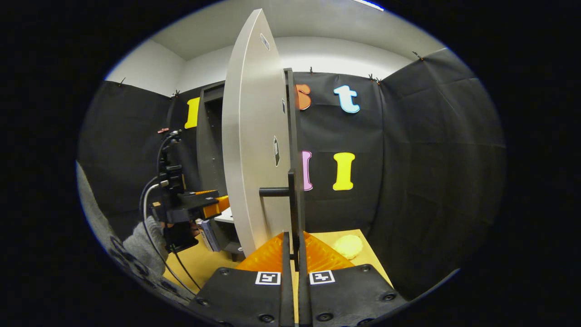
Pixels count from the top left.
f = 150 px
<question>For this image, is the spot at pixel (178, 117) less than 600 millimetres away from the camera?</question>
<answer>no</answer>
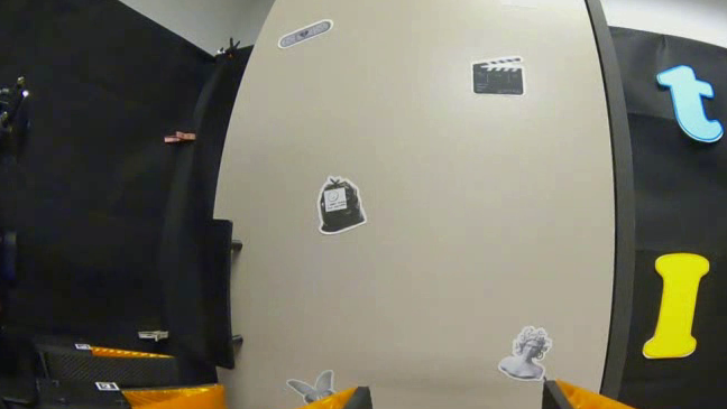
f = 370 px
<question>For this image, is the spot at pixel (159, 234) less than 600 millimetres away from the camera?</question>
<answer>no</answer>
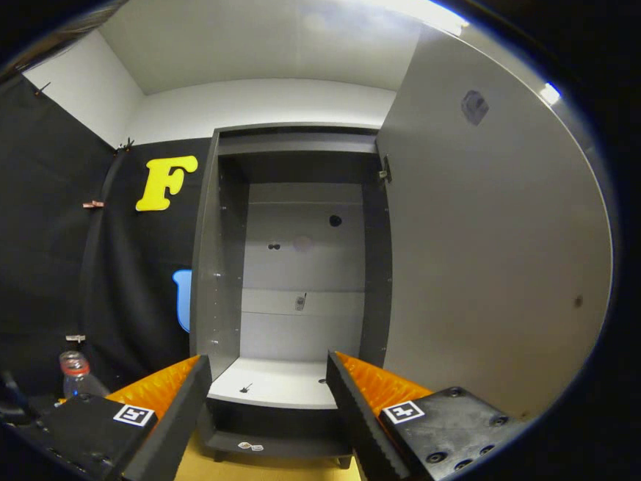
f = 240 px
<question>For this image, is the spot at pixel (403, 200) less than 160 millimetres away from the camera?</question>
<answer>no</answer>
